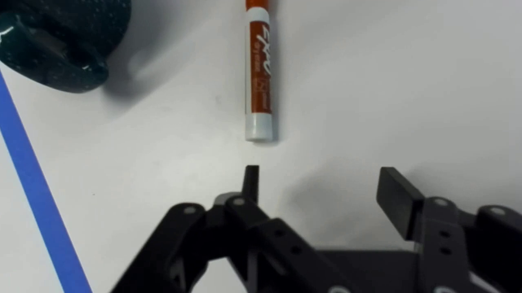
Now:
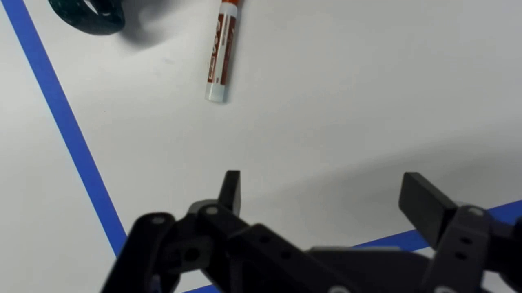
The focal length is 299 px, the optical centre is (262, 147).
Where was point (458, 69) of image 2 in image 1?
out of view
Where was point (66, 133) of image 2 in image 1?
[51, 238]
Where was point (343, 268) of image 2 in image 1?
on the gripper
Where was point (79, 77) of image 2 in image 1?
[65, 160]
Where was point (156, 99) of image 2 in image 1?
[158, 164]
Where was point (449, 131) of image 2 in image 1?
out of view
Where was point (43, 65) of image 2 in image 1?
[26, 156]
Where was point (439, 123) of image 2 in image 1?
out of view
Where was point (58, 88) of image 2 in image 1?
[42, 180]
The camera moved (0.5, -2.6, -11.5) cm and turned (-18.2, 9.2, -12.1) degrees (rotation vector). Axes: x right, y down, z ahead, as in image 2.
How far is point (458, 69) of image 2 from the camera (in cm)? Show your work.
Same point in image 1: out of view, so can't triangulate
Depth by eye: about 28.5 cm
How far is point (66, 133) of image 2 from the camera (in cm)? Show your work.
Same point in image 1: (51, 238)
Lens distortion: small
Without the rotation = (51, 238) rotated by (18.2, -9.2, 12.1) degrees = (-31, 90)
Disparity in x = -31 - 66 = -97 px
Pixels from centre = -31 - 262 = -293 px
Depth = (focal length * move right - pixels from centre * move ahead) / disparity = (299 * 0.5 - (-293) * (-11.5)) / (-97) = (149.5 - 3369.5) / (-97) = -3220 / (-97) = 33.2 cm
